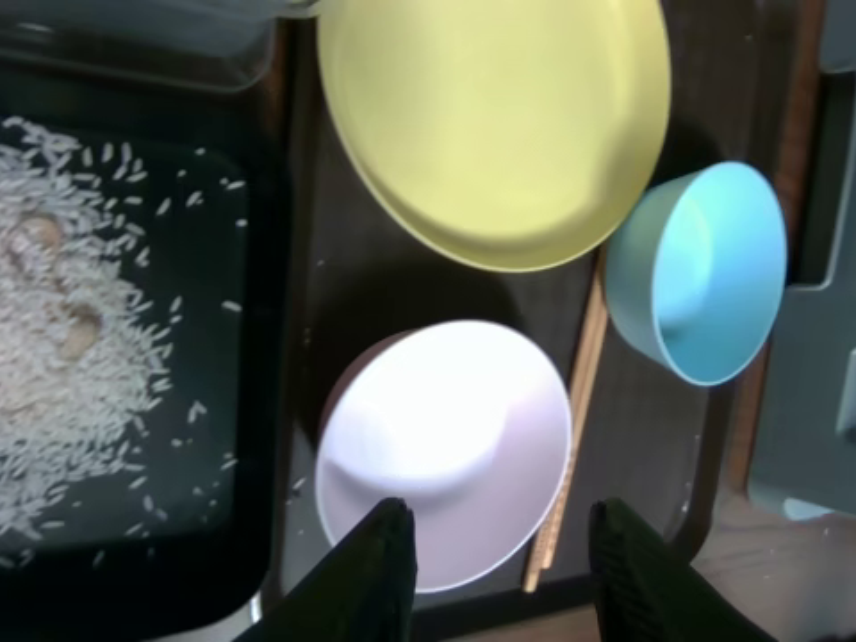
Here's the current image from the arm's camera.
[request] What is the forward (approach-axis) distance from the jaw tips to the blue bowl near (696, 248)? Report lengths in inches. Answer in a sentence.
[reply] For the fingertips to be even with the blue bowl near (696, 248), the arm must advance 10.7in.
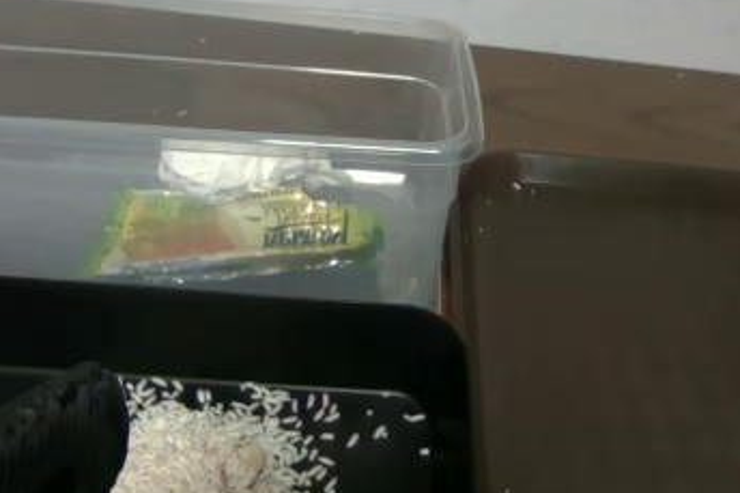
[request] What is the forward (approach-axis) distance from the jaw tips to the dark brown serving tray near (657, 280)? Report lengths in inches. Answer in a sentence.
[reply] For the fingertips to be even with the dark brown serving tray near (657, 280), the arm must advance 9.1in.
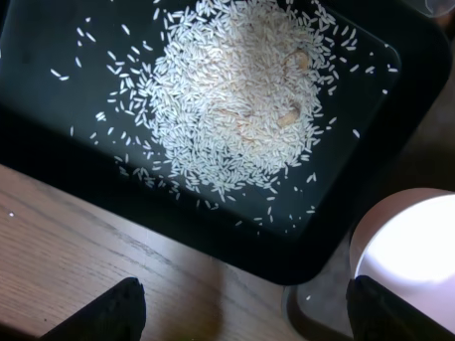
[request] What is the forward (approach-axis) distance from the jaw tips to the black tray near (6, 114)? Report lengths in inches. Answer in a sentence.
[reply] For the fingertips to be even with the black tray near (6, 114), the arm must advance 5.9in.
